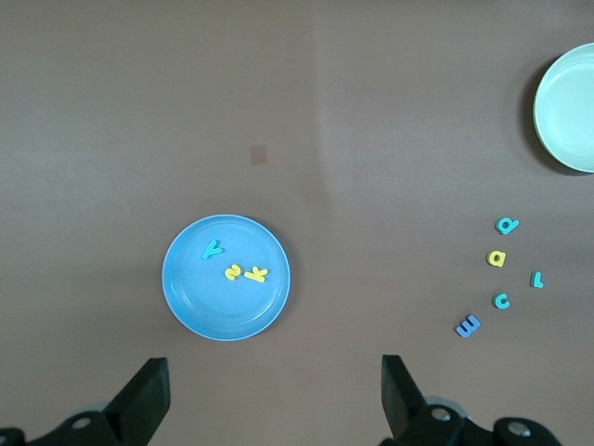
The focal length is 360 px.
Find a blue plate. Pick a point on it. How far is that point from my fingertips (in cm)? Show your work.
Where the fingertips would meet: pixel (277, 363), depth: about 16.4 cm
Blue plate: pixel (224, 301), depth: about 57.8 cm
Ahead = object depth - fingertip depth = 57.8 - 16.4 = 41.4 cm
Right of the fingertips: about -11.1 cm
Down from the fingertips: about 5.7 cm
Distance = sqrt(ahead^2 + right^2 + down^2) = sqrt(41.4^2 + (-11.1)^2 + 5.7^2) = 43.2 cm
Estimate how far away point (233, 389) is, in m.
0.593
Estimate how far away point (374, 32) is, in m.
0.557
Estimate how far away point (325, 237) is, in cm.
57.9
